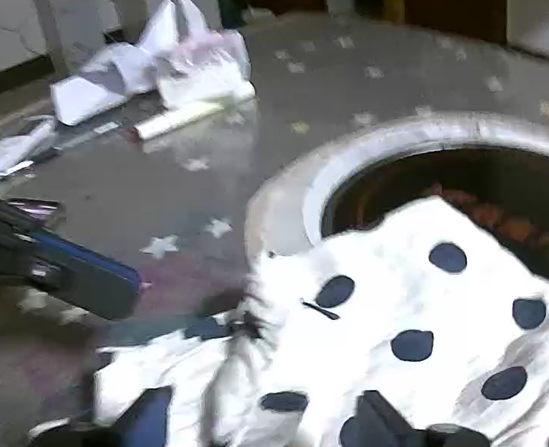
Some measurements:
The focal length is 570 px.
Q1. Report the point-to-point distance between point <353, 380> and point <165, 33>. Give it in cm.
A1. 58.5 centimeters

Q2. Distance of point <17, 374> from the lens (cm)?
A2. 29.4 centimeters

Q3. Is the separation between point <417, 1> and the camera under 600 centimeters?
A3. Yep

